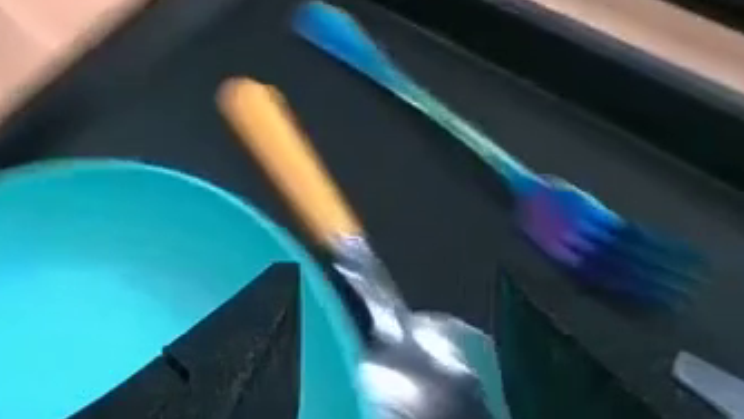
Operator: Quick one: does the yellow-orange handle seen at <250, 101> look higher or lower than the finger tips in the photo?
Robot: Higher
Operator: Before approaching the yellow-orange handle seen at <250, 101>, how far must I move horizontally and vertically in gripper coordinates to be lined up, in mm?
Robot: left 48, down 26
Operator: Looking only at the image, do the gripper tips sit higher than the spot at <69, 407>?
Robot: Yes
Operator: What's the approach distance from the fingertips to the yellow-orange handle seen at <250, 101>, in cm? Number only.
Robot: 20.2
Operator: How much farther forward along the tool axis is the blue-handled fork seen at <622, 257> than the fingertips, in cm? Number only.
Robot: 11.3
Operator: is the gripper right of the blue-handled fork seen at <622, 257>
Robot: No
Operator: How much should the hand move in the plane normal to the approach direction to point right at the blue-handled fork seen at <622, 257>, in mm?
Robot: right 82, down 54
